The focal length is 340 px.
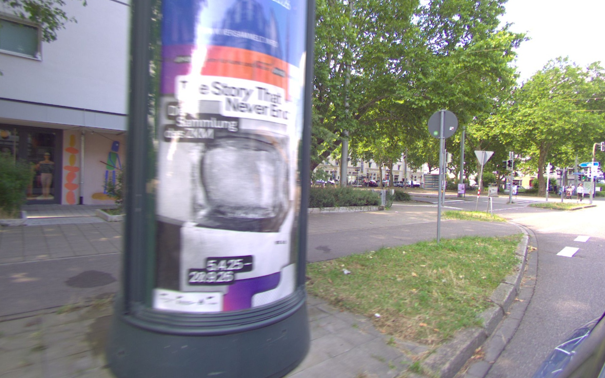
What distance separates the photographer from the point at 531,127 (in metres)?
43.9

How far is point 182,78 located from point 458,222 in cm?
1116

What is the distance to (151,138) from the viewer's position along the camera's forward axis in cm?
221

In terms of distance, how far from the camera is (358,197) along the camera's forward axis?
13.8 m

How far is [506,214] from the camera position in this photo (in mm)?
16398

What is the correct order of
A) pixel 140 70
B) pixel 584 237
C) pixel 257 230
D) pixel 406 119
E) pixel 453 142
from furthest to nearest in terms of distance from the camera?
pixel 453 142 → pixel 406 119 → pixel 584 237 → pixel 257 230 → pixel 140 70

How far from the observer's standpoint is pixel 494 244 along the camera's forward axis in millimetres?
7485

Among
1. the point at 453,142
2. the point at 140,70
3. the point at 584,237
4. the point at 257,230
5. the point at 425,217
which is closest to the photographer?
the point at 140,70

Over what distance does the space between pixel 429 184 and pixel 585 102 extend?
21.4m

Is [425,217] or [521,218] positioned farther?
[521,218]

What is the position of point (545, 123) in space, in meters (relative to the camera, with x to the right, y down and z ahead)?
(29.29, -7.60, 41.29)

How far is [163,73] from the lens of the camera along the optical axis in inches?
87.3

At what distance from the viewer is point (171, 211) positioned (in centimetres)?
225

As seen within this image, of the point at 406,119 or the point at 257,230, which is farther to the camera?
the point at 406,119

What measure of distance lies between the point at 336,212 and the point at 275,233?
523cm

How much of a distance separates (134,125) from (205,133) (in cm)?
51

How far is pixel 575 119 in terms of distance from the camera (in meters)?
39.4

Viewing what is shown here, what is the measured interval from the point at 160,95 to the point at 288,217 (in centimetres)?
819

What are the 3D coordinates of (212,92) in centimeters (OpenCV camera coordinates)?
(-59, -61, 219)

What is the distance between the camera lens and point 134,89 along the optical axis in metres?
2.23

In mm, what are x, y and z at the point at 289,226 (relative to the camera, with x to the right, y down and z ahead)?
(-341, 921, 8661)

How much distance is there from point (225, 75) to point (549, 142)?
61.7m
